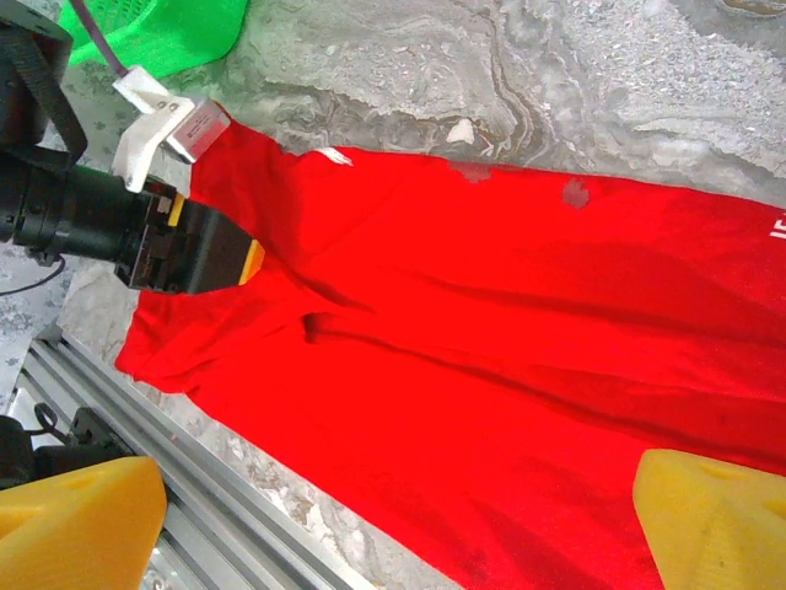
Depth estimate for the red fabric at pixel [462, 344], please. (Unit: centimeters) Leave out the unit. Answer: 28.3
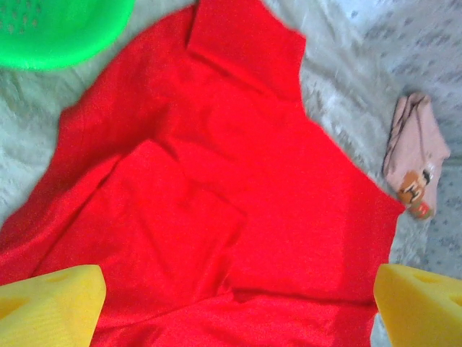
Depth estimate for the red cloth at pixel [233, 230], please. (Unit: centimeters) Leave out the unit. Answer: 35.2
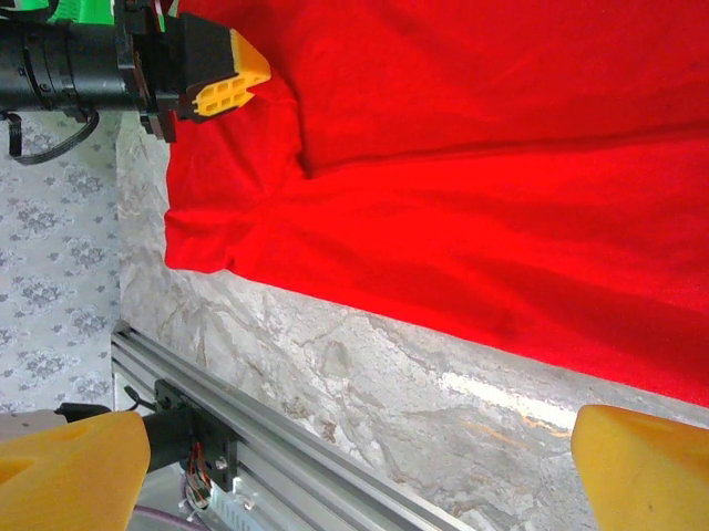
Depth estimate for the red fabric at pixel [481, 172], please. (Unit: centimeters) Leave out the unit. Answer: 23.5
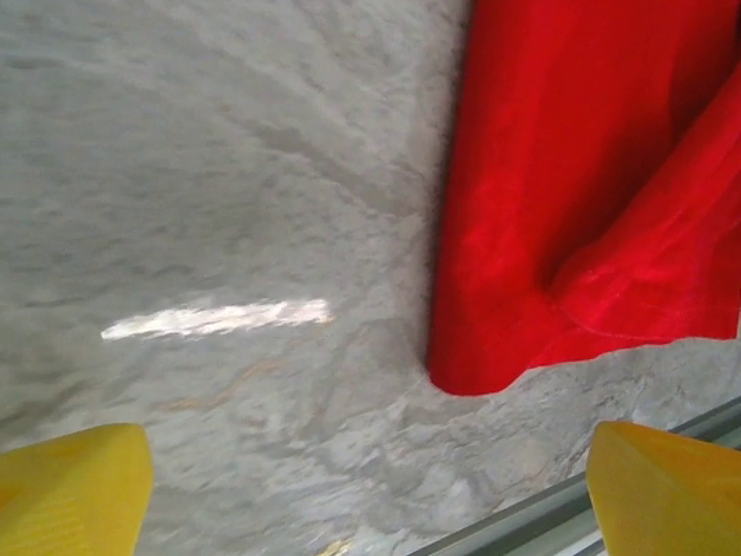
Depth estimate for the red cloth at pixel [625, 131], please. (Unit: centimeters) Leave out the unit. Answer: 16.9
